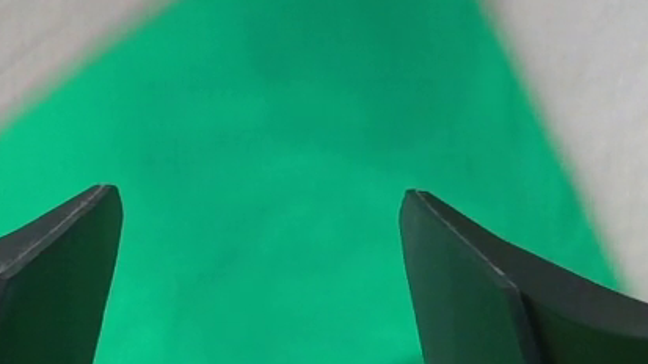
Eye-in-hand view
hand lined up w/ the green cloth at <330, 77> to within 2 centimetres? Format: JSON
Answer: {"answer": false}
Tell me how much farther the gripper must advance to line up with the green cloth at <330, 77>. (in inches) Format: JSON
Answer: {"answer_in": 3.0}
